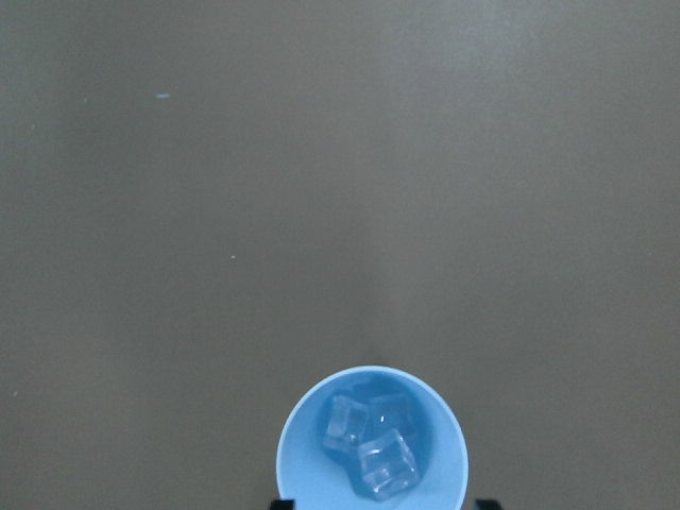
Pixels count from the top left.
What would the coordinates of the ice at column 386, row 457 be in the camera's reference frame (x forward, y right, z up), in cm?
Answer: [26.2, 2.4, -10.9]
